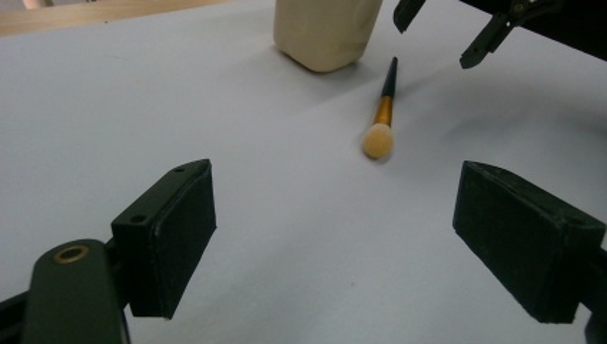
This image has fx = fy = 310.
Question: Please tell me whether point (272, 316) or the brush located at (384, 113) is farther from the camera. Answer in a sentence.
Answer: Depth comparison of point (272, 316) and the brush located at (384, 113): the farther is the brush located at (384, 113).

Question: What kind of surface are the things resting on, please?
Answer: They are resting on a plain, pale grey or white surface.

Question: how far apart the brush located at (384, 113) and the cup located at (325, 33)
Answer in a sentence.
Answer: The segment joining the brush located at (384, 113) and the cup located at (325, 33) has a length of 0.090 meters.

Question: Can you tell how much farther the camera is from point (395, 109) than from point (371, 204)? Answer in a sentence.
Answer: Subtracting the depth of point (371, 204) from that of point (395, 109) gives 0.089 meters.

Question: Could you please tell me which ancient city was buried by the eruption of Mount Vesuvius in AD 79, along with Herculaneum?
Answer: Pompeii.

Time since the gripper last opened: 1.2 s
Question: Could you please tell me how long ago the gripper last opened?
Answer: The gripper last opened 1.2 seconds ago.

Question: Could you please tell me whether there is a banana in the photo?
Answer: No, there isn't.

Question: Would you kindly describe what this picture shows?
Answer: A brush with a pale, rounded tip lies near a cream-coloured container on a pale surface, with dark gripper jaws on either side and part of another dark mechanical device at the top right.

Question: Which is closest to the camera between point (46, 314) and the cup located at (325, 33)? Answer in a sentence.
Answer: Between point (46, 314) and the cup located at (325, 33), the one more in the foreground is point (46, 314).

